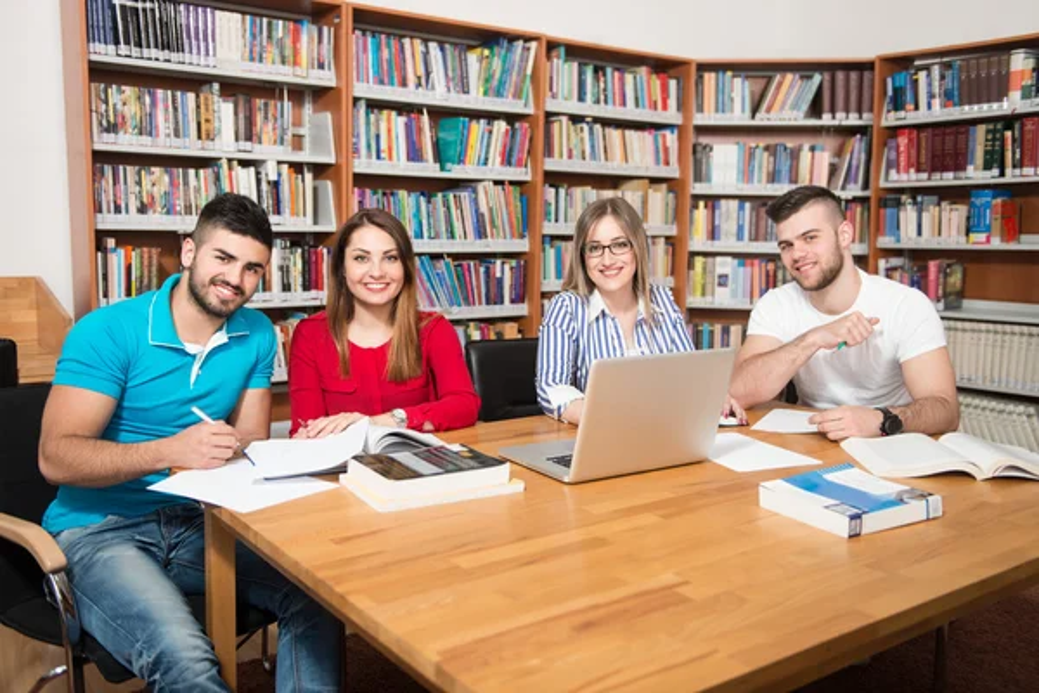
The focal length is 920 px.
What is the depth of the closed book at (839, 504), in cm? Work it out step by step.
Endpoints: (758, 489), (942, 512)
Real size ≈ 29.6 cm
Size in the image = √((942 - 758)² + (512 - 489)²) = 185 px
Distance = focal length × real size / size in the image = 920 × 29.6 / 185 = 147.2 cm
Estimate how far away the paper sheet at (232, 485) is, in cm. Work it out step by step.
Endpoints: (149, 489), (336, 485)
Real size ≈ 31.8 cm
Size in the image = √((336 - 149)² + (489 - 485)²) = 187 px
Distance = focal length × real size / size in the image = 920 × 31.8 / 187 = 156.4 cm
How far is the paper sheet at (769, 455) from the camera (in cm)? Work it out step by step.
Endpoints: (720, 432), (818, 464)
Real size ≈ 21.1 cm
Size in the image = √((818 - 720)² + (464 - 432)²) = 103 px
Distance = focal length × real size / size in the image = 920 × 21.1 / 103 = 188.5 cm
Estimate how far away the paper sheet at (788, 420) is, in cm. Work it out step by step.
Endpoints: (751, 427), (817, 426)
Real size ≈ 15.7 cm
Size in the image = √((817 - 751)² + (427 - 426)²) = 66 px
Distance = focal length × real size / size in the image = 920 × 15.7 / 66 = 218.8 cm
